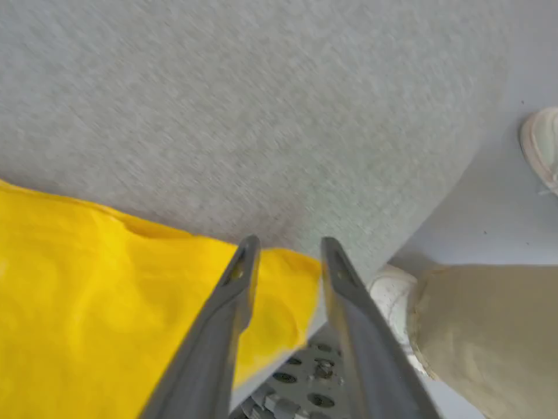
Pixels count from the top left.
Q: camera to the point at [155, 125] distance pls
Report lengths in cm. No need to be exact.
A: In this image, the depth of the point at [155, 125] is roughly 12 centimeters.
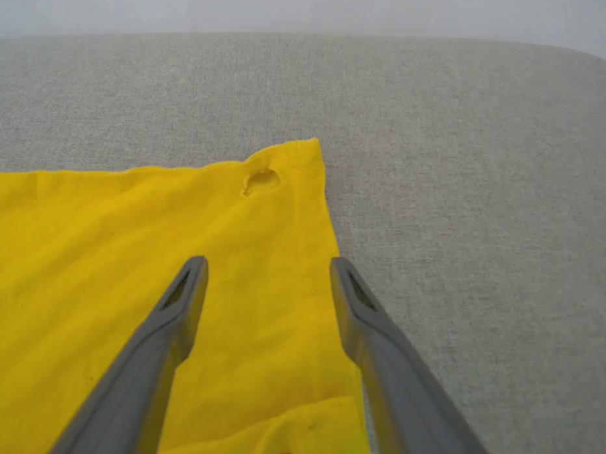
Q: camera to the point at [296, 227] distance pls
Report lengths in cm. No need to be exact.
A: In this image, the depth of the point at [296, 227] is roughly 15 centimeters.
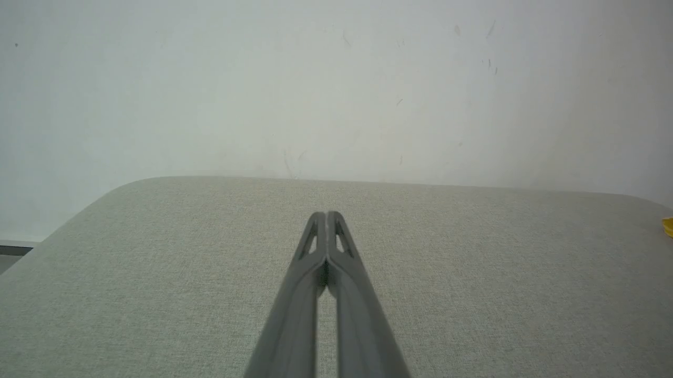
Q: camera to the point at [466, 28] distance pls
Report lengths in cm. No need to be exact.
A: In this image, the depth of the point at [466, 28] is roughly 47 centimeters.
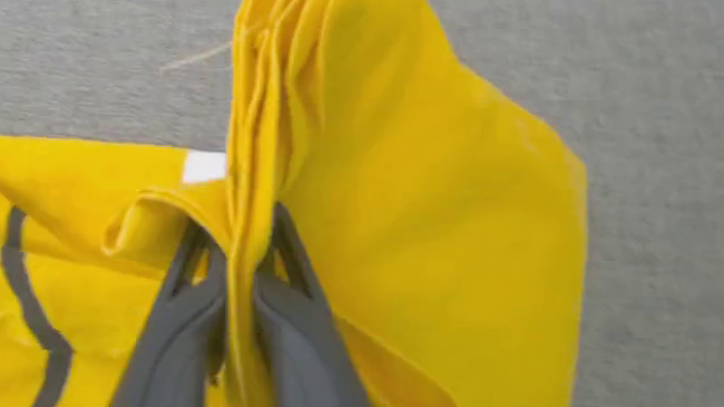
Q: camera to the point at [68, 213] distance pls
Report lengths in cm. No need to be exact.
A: In this image, the depth of the point at [68, 213] is roughly 15 centimeters.
